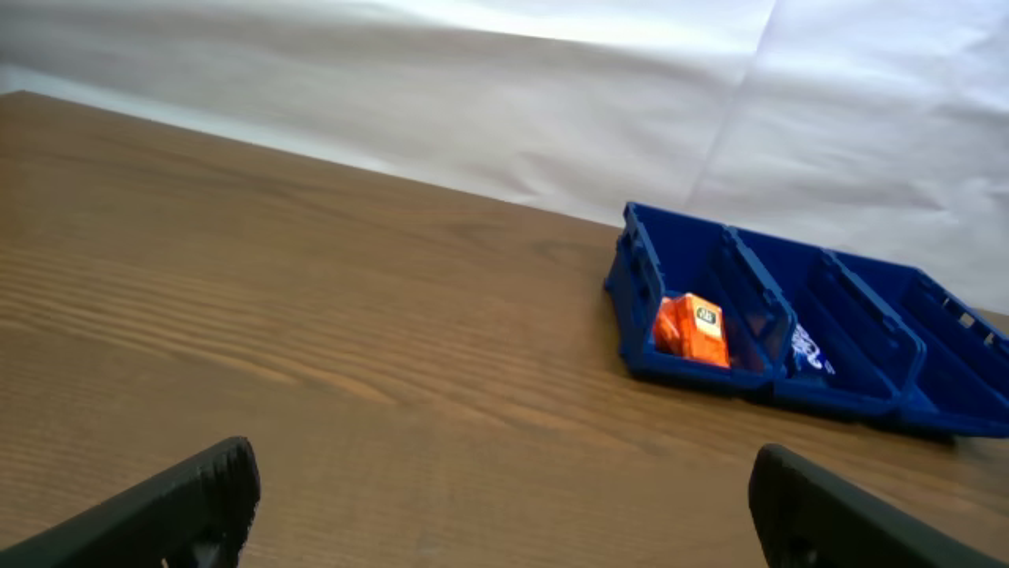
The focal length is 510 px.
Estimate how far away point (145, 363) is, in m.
0.306
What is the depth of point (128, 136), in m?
0.552
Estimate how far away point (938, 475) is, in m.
0.369
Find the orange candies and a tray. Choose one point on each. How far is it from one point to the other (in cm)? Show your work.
Orange candies: pixel (694, 330), depth ≈ 38.3 cm
Tray: pixel (741, 322), depth ≈ 40.2 cm
Gap across the image ≈ 4.5 cm
Depth gap = 40.2 − 38.3 = 1.9 cm
Total distance = √(gap across the image² + depth gap²) = √(4.5² + 1.9²) = 4.9 cm
